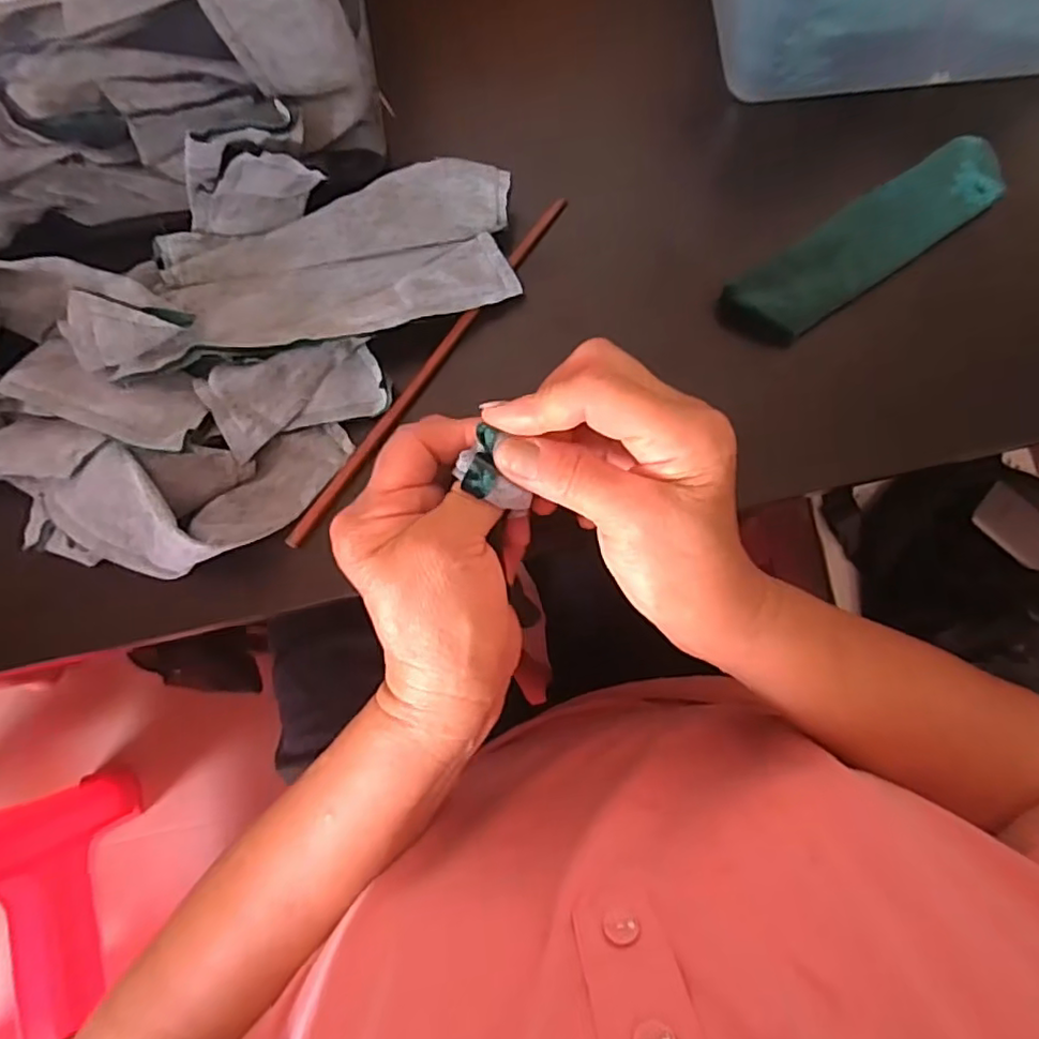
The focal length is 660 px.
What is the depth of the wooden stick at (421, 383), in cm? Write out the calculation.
Endpoints: (565, 199), (289, 545)
Actual size ≈ 23.8 cm
Size in pixels = √((565 − 289)² + (545 − 199)²) = 443 px
Distance = focal length × actual size / size in pixels = 660 × 23.8 / 443 = 35.5 cm
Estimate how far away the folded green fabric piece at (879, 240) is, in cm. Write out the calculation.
Endpoints: (728, 328), (994, 151)
Actual size ≈ 17.5 cm
Size in pixels = √((994 − 728)² + (328 − 151)²) = 320 px
Distance = focal length × actual size / size in pixels = 660 × 17.5 / 320 = 36.1 cm
